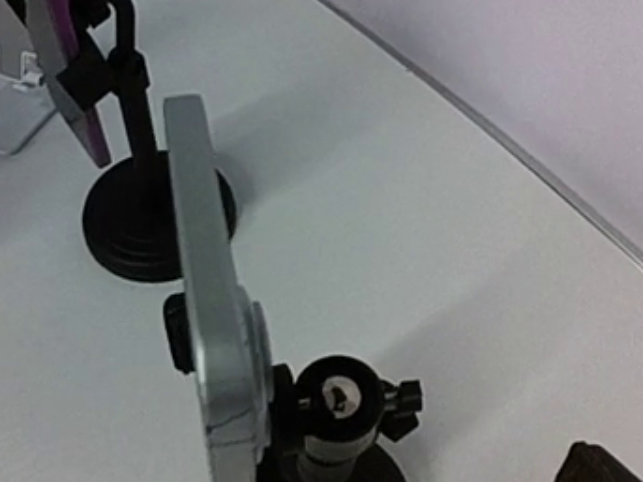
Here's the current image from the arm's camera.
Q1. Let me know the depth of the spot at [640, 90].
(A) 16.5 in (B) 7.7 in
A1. A

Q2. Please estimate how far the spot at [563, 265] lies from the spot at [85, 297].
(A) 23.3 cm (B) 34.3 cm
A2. B

